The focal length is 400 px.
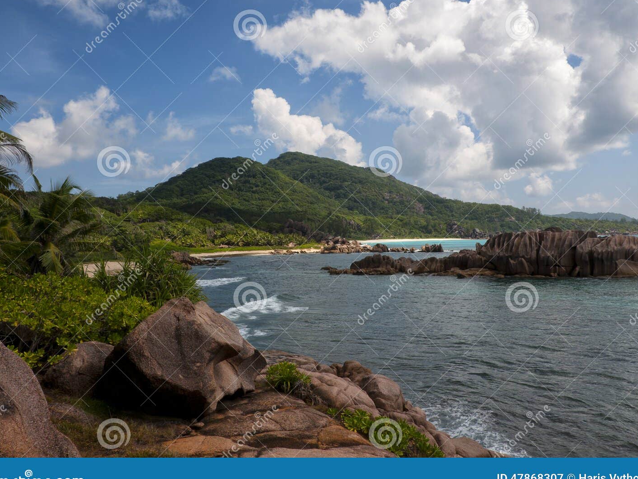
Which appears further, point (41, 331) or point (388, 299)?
point (388, 299)

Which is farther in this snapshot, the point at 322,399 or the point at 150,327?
the point at 322,399

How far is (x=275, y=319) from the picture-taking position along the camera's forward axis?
33600mm

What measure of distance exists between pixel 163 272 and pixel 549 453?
1520 centimetres

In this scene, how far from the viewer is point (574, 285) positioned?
2045 inches

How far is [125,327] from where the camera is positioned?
11941 millimetres

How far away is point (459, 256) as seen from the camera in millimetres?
69800

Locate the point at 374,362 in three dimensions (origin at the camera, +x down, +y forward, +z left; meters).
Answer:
(6.77, 21.97, -3.04)

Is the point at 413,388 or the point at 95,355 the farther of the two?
the point at 413,388

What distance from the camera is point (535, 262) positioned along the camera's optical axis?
6248cm

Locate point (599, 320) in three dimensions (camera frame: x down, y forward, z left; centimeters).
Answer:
(655, 3226, -2265)

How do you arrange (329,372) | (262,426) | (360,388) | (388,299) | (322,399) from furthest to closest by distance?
(388,299), (329,372), (360,388), (322,399), (262,426)

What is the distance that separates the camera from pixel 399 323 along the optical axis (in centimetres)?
3181

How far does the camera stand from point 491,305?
3959cm

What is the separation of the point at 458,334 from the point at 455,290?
875 inches

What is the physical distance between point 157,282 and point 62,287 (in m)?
3.45

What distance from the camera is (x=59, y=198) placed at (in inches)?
1066

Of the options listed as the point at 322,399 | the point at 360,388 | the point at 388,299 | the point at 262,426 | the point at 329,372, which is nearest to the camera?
the point at 262,426

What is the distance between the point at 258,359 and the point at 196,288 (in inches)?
262

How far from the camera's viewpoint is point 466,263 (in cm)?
6849

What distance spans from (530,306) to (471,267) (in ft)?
94.3

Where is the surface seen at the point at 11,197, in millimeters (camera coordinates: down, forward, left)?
(-2228, 20968, 16224)

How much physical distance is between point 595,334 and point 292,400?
2626cm
